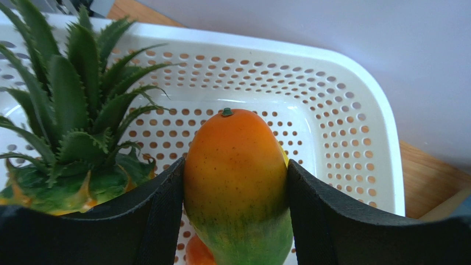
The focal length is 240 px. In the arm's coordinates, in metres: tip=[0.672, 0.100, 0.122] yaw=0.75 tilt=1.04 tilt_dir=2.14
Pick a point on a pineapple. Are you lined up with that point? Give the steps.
Pineapple: pixel (66, 110)
Spot straight below the gripper: (237, 165)
Error right in the image ~ -0.091 m
Error up in the image ~ 0.024 m
Image right, in the arm's axes = (cos(yaw), sin(yaw)) = (cos(0.75), sin(0.75)) = (0.732, 0.682)
Image up, in the arm's axes = (-sin(yaw), cos(yaw)) = (-0.682, 0.732)
Move = error right * image right + error up * image up = -0.091 * (0.732, 0.682) + 0.024 * (-0.682, 0.732) = (-0.083, -0.044) m
Goal = tip + move = (0.672, 0.100) + (-0.083, -0.044) = (0.589, 0.056) m
Length of the move = sqrt((-0.083)**2 + (-0.044)**2) = 0.094 m
Lined up (within 0.02 m)? 0.094 >= 0.02, so no
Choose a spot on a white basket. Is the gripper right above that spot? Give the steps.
White basket: pixel (353, 82)
Spot straight below the gripper: (237, 165)
Error right in the image ~ 0.108 m
Error up in the image ~ 0.072 m
Image right, in the arm's axes = (cos(yaw), sin(yaw)) = (cos(0.75), sin(0.75)) = (0.732, 0.682)
Image up, in the arm's axes = (-sin(yaw), cos(yaw)) = (-0.682, 0.732)
Move = error right * image right + error up * image up = 0.108 * (0.732, 0.682) + 0.072 * (-0.682, 0.732) = (0.030, 0.126) m
Goal = tip + move = (0.672, 0.100) + (0.030, 0.126) = (0.702, 0.226) m
Length of the move = sqrt(0.030**2 + 0.126**2) = 0.130 m
Lined up (within 0.02 m)? 0.130 >= 0.02, so no
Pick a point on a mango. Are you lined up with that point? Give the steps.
Mango: pixel (237, 138)
Spot straight below the gripper: (237, 165)
Error right in the image ~ -0.007 m
Error up in the image ~ 0.013 m
Image right, in the arm's axes = (cos(yaw), sin(yaw)) = (cos(0.75), sin(0.75)) = (0.732, 0.682)
Image up, in the arm's axes = (-sin(yaw), cos(yaw)) = (-0.682, 0.732)
Move = error right * image right + error up * image up = -0.007 * (0.732, 0.682) + 0.013 * (-0.682, 0.732) = (-0.014, 0.005) m
Goal = tip + move = (0.672, 0.100) + (-0.014, 0.005) = (0.658, 0.105) m
Length of the move = sqrt((-0.014)**2 + 0.005**2) = 0.015 m
Lined up (within 0.02 m)? 0.015 < 0.02, so yes
